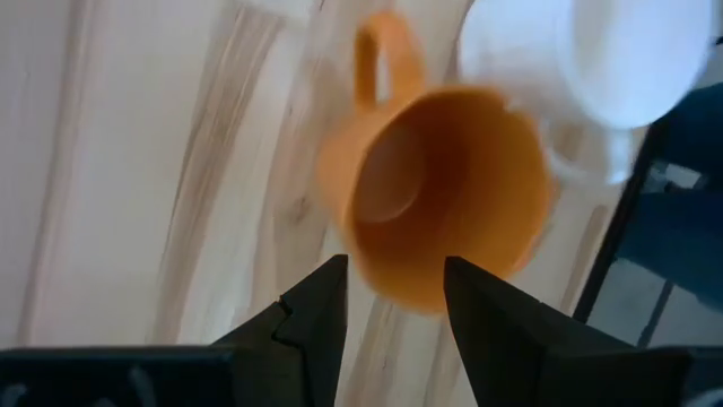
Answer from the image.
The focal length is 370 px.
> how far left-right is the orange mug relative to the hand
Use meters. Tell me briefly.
Roughly 0.032 m to the right.
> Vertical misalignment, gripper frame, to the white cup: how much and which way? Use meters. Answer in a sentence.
That's 0.061 m up, gripper frame.
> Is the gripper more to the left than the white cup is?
Yes
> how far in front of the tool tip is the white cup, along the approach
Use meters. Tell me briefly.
Something like 0.068 m.
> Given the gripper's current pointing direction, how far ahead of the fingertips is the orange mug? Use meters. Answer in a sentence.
I'd say 0.116 m.
